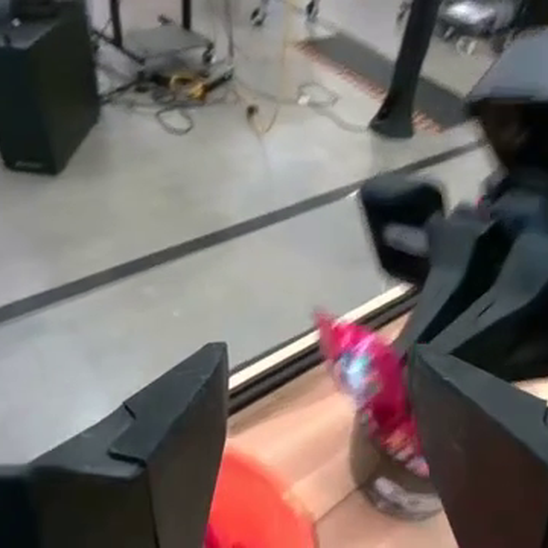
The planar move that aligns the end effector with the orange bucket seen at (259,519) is 0.9in to the left and 9.3in down.
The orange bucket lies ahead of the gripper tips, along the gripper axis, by 7.3in.
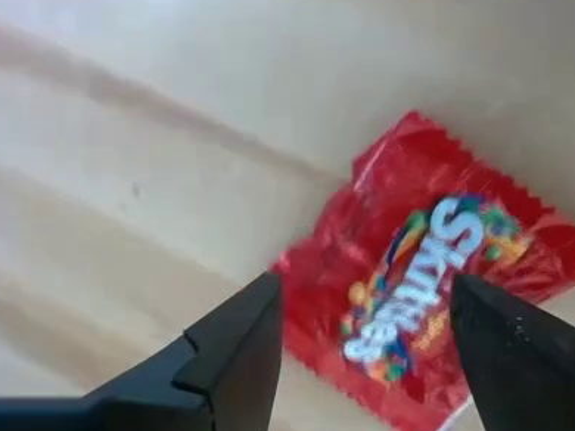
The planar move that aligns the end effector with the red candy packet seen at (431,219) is 0.5in to the right and 0.5in up.
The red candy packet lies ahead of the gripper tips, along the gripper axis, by 0.8in.
